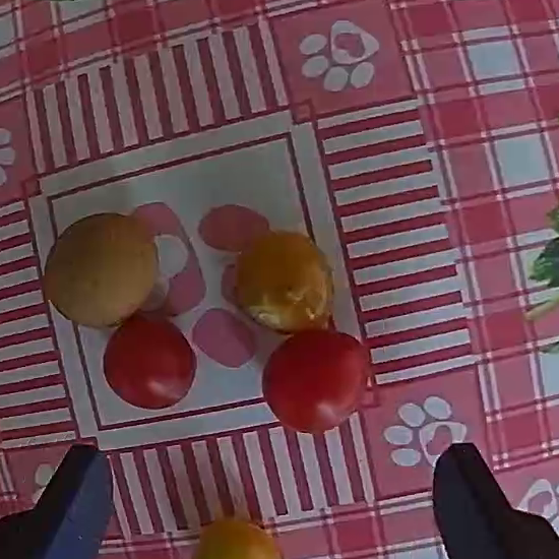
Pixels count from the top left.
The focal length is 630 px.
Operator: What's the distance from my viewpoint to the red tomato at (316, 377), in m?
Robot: 0.132 meters
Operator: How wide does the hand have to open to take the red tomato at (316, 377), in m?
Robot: 0.021 meters
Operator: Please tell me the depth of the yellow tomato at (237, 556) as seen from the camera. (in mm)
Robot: 137 millimeters
